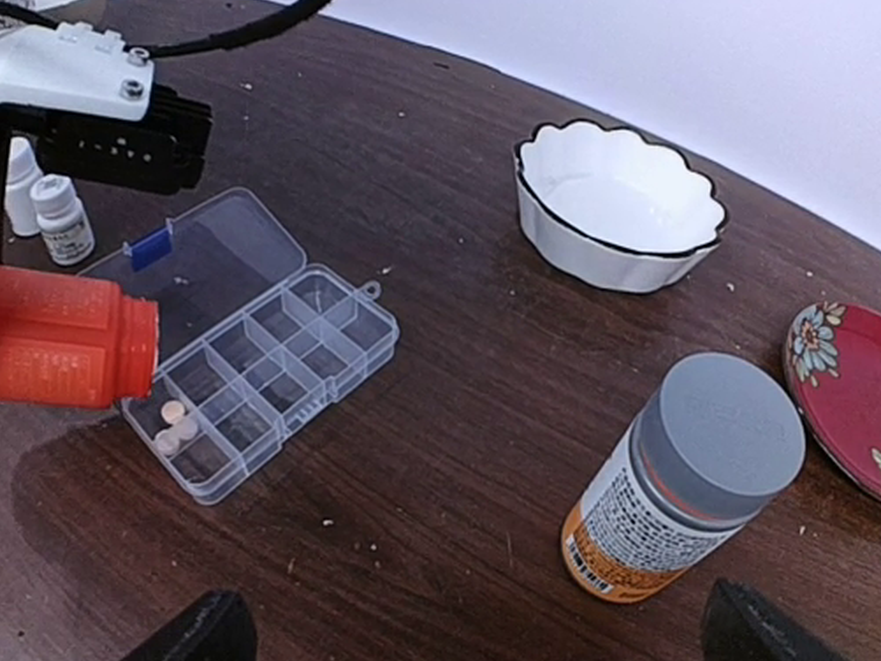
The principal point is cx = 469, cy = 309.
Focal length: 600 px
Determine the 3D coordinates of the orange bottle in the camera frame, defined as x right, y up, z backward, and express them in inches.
(-5.8, -0.5, -7.2)
